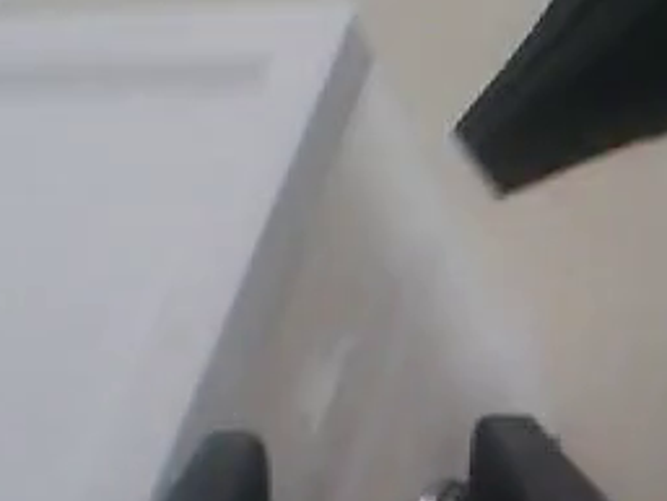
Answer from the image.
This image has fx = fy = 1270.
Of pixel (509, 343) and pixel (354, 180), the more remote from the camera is pixel (509, 343).
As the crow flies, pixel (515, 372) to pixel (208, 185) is 21 centimeters.
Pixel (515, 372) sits 50 centimeters from the camera.
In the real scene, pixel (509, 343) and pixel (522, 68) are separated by 20 centimeters, point to point.
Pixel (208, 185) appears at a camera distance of 34 centimeters.
